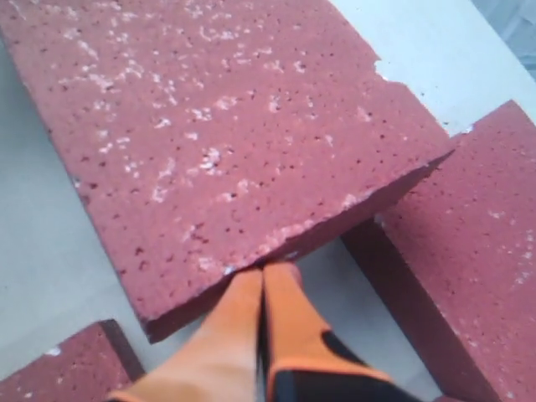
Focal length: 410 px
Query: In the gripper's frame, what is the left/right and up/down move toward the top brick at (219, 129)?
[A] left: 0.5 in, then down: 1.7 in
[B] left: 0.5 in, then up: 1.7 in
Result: B
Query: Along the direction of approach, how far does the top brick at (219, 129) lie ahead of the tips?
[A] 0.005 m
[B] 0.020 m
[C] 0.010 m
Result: B
